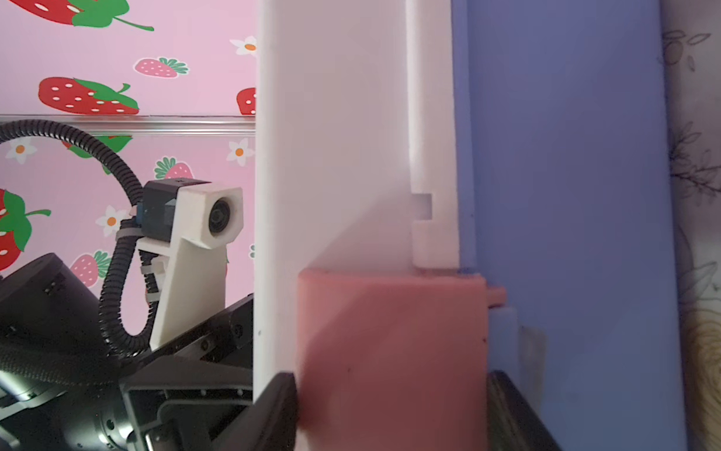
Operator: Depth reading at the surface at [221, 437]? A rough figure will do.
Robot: Around 19 cm
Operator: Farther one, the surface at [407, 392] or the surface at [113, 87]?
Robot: The surface at [113, 87]
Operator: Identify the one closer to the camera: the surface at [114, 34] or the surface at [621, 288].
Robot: The surface at [621, 288]
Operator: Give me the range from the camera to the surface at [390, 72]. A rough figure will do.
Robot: Around 10 cm
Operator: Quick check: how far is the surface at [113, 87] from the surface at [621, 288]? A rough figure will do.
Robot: Around 90 cm
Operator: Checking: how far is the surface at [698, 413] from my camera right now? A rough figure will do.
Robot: Around 12 cm
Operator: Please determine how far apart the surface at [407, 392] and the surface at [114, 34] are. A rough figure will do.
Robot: Around 72 cm
